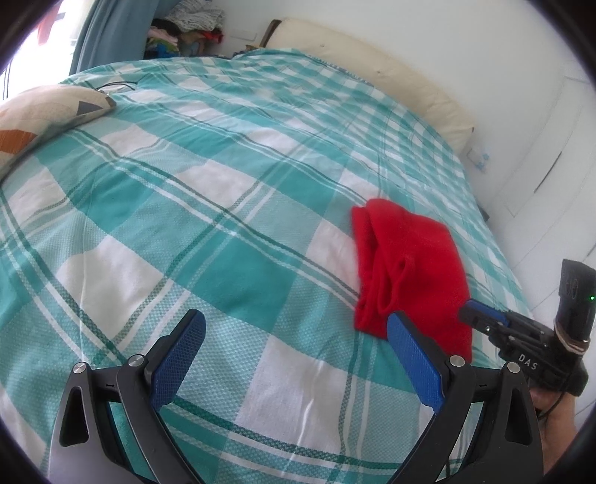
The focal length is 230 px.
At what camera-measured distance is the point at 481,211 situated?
1.308 metres

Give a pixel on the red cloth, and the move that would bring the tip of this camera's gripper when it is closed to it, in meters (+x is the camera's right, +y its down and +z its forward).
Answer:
(410, 268), offset (0.132, -0.010, 0.111)

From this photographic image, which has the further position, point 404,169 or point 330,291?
point 404,169

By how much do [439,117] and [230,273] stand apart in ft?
5.628

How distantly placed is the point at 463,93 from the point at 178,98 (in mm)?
1872

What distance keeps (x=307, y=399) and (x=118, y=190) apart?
26.4 cm

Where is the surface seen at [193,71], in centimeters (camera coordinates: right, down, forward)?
(-36.6, -62.8, 58.3)

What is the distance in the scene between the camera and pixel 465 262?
1.282 ft

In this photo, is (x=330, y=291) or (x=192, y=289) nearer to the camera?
(x=192, y=289)

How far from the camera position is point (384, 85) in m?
1.152

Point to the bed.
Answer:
(231, 208)

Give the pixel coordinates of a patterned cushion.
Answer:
(45,115)

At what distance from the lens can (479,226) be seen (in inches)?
27.00

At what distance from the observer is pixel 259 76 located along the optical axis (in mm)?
901

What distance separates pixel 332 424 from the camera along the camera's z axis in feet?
0.420

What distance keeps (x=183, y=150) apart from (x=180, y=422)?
1.007ft

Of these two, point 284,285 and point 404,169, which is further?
point 404,169

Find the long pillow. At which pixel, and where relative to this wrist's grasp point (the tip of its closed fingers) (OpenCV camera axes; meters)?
[376,78], offset (0.532, -1.136, 1.008)

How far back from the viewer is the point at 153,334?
127 millimetres

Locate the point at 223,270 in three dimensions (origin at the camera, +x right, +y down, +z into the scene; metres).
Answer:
(-0.059, 0.020, 0.184)

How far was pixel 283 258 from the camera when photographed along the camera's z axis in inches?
8.67
